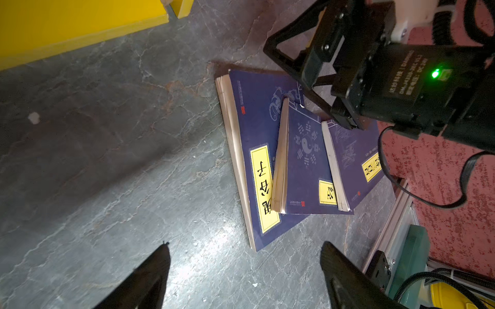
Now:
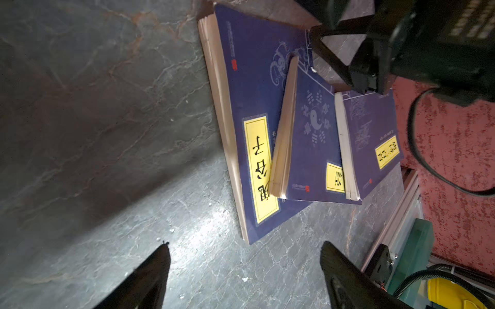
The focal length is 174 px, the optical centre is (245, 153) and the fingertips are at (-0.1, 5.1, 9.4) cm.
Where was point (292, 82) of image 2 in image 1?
[285, 119]
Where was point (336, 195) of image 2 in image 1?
[329, 207]
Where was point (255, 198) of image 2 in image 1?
[260, 211]
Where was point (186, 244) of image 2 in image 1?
[206, 255]
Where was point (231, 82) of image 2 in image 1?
[241, 122]
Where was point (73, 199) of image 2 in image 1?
[127, 222]
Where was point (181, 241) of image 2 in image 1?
[203, 252]
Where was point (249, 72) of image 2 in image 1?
[253, 113]
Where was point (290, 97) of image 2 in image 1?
[284, 131]
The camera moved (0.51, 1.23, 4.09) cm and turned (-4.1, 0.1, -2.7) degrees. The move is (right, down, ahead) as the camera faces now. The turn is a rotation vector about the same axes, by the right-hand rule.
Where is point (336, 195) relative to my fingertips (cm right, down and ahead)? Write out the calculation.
Match in image 1: (329, 207)
Lens distortion: small
With the camera's turn undone = (329, 207) rotated by (4.1, -0.1, 2.7) degrees = (325, 197)
Shift in x = 325 - 336 = -11 px
Pixels from centre = 325 - 245 = 80 px
Depth = (focal length · move right - pixels from centre · move ahead) / shift = (174 · 0.51 - 80 · 4.09) / (-11) = (88.74 - 327.2) / (-11) = -238.46 / (-11) = 21.7 cm
Right of the camera ≈ 11.4 cm
Down from the camera ≈ 4.9 cm
Offset = (right, down, depth) - fingertips = (11.4, 4.9, 21.7) - (-0.1, 5.1, 9.4) = (11.5, -0.2, 12.3) cm
Would the fingertips close on that exact spot? no
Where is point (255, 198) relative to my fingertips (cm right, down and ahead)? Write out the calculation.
Match in image 1: (260, 211)
Lens distortion: small
With the camera's turn undone = (260, 211) rotated by (4.1, -0.1, 2.7) degrees = (257, 198)
Shift in x = 257 - 255 = 2 px, too small to triangulate
Depth by eye ≈ 16.2 cm
Right of the camera ≈ 1.0 cm
Down from the camera ≈ 3.9 cm
Offset = (right, down, depth) - fingertips = (1.0, 3.9, 16.2) - (-0.1, 5.1, 9.4) = (1.1, -1.2, 6.8) cm
Would the fingertips close on that exact spot? no
